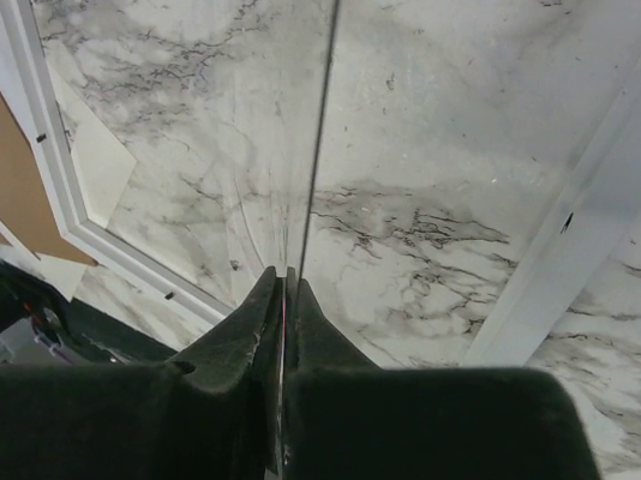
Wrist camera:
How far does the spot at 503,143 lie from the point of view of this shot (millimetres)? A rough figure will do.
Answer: 166
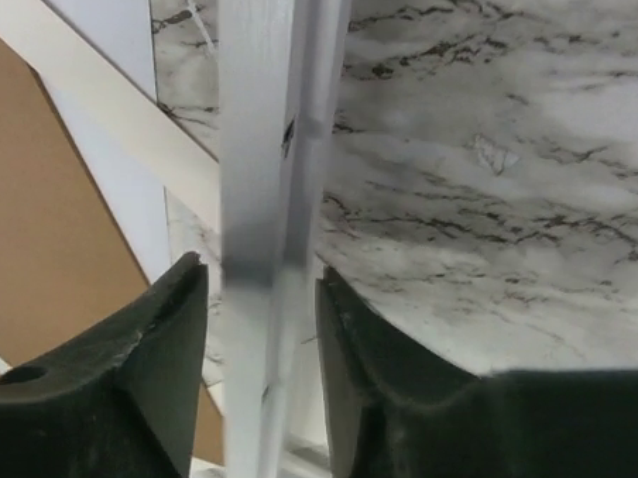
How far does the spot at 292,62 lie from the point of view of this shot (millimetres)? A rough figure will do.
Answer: 113
